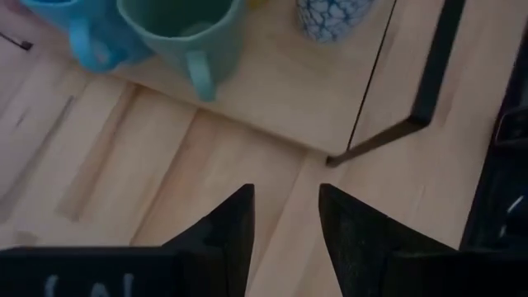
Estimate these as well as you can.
Seen from the camera, does reaching the patterned white mug near [328, 16] from its left put the hand between the teal green mug near [200, 53] and the patterned white mug near [328, 16]?
Answer:
yes
When the gripper slides sideways to push the teal green mug near [200, 53], which side of the gripper trails, left or right, from the camera's view?
Answer:
right
Which is horizontally closer to the image's right edge, the patterned white mug near [328, 16] or the blue mug near [107, 44]?
Answer:
the patterned white mug
If this photo were mirrored horizontally, on which side of the blue mug near [107, 44] would the gripper appear, left or right?
Answer:
left
